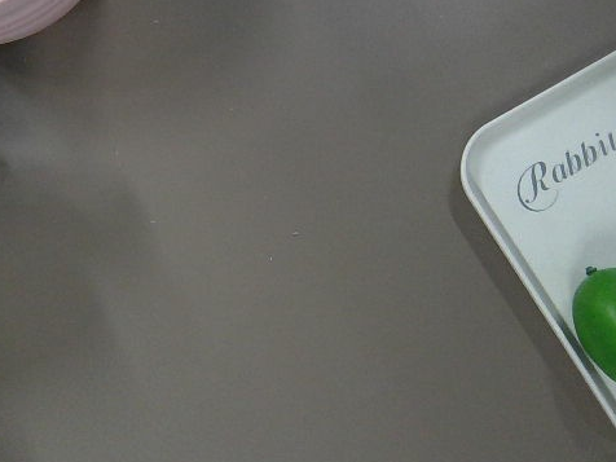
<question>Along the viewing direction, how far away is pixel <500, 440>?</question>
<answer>360 mm</answer>
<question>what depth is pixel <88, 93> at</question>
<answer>389 mm</answer>
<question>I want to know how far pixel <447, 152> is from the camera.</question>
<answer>384 mm</answer>
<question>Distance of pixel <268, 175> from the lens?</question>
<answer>382 mm</answer>
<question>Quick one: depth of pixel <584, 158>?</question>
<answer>382 mm</answer>
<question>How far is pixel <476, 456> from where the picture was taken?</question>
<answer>358 mm</answer>
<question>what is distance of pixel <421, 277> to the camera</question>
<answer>373 mm</answer>
